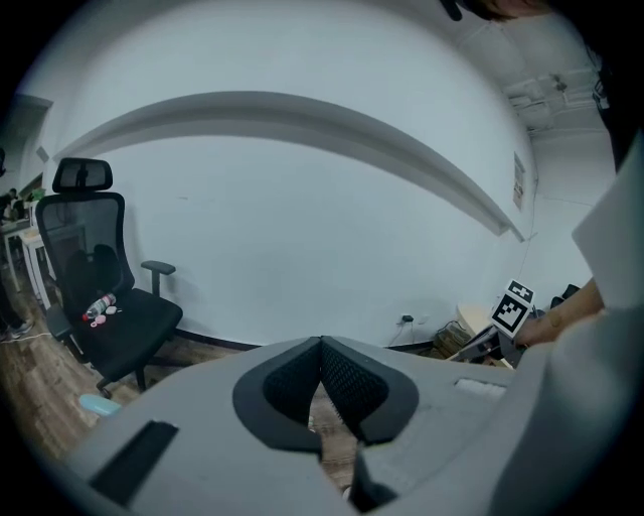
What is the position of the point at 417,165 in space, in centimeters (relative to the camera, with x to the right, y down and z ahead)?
(58.2, -56.6, 75.3)

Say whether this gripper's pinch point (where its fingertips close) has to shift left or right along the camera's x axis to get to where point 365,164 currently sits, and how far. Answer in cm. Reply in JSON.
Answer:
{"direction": "right", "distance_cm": 22.6}

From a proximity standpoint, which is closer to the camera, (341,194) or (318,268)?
(341,194)

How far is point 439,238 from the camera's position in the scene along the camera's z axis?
91.8cm

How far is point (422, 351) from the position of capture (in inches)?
47.16

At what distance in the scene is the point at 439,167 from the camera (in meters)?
0.73

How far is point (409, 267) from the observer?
940mm

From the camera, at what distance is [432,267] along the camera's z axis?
0.98 metres

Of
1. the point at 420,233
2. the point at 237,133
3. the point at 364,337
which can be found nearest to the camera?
the point at 237,133

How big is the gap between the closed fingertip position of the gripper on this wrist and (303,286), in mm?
764

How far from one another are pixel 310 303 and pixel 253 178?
758 millimetres

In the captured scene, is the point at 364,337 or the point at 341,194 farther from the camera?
the point at 364,337

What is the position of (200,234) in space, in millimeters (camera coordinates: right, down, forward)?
(-651, -129, 685)

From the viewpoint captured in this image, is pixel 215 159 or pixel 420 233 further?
pixel 420 233

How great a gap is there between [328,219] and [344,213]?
92mm

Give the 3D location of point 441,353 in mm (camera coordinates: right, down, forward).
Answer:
(1112, 885, 1057)

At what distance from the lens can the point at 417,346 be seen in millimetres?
1227

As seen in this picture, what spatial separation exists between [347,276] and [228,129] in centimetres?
103.7

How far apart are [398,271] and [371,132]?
2.740ft

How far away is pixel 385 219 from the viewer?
0.82m

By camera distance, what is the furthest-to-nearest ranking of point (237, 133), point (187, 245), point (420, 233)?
point (420, 233), point (187, 245), point (237, 133)

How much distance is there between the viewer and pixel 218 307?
0.82 m

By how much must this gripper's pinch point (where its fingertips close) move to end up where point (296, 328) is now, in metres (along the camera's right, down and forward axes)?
(-0.175, 0.405, 0.826)

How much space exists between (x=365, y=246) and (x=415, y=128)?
688 millimetres

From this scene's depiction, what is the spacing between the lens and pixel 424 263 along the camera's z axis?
954 millimetres

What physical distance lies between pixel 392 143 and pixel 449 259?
3.093 ft

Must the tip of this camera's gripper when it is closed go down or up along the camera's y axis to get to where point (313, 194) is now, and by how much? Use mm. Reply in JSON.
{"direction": "up", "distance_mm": 376}
